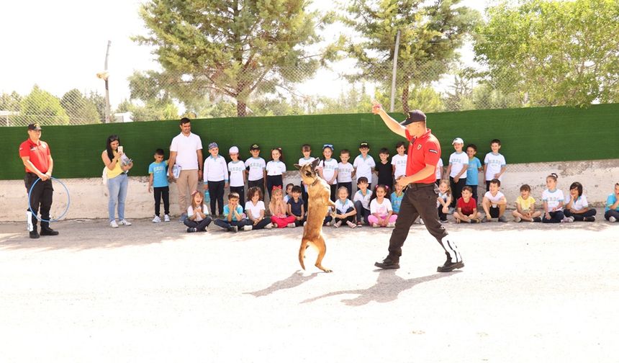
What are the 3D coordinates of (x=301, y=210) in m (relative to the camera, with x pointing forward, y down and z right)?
(10.52, 0.56, -0.15)

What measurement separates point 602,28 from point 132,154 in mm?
10572

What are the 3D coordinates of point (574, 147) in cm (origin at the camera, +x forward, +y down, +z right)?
(1203, -76, 586)

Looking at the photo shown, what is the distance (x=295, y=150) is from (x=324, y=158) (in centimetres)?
72

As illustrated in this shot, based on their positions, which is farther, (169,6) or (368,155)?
(169,6)

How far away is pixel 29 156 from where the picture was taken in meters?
9.88

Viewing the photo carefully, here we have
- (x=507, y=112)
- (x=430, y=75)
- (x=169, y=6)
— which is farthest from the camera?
(x=169, y=6)

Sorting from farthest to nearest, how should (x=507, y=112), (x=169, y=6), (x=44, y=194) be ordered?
(x=169, y=6) → (x=507, y=112) → (x=44, y=194)

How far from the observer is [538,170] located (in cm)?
1198

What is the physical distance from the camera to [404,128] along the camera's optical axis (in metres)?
6.69

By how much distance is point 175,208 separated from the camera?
1200cm

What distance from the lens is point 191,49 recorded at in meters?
18.8

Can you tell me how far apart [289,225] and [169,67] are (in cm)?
1140

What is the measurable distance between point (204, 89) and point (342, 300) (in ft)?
48.5

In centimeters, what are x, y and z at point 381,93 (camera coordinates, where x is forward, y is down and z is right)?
(1304, -210, 174)

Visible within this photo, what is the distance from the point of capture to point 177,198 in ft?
39.3

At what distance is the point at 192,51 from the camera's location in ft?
61.9

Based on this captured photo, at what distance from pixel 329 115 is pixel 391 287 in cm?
662

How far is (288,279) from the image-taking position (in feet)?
20.8

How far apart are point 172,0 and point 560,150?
46.6 ft

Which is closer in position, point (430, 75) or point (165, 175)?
point (165, 175)

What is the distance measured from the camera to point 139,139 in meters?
12.0
